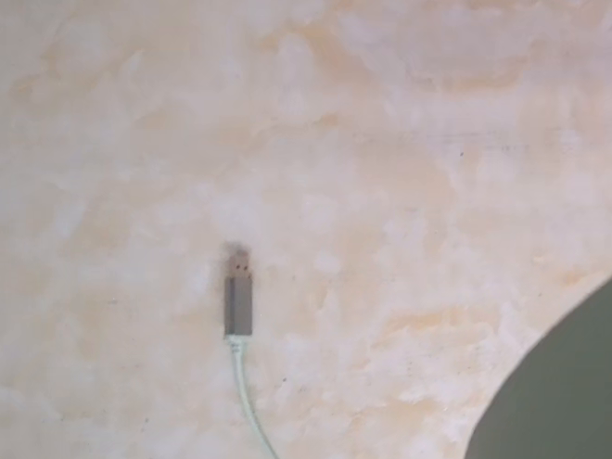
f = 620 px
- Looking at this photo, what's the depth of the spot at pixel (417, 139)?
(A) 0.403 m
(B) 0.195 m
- A
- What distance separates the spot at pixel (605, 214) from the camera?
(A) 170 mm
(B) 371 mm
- B
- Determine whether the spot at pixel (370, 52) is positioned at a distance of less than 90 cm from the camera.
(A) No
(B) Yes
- B
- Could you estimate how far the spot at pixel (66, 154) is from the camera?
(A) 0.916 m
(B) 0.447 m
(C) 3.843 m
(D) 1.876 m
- B
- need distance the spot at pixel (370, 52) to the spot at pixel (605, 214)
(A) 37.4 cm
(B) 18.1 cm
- B
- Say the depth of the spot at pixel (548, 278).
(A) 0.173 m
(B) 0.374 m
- B
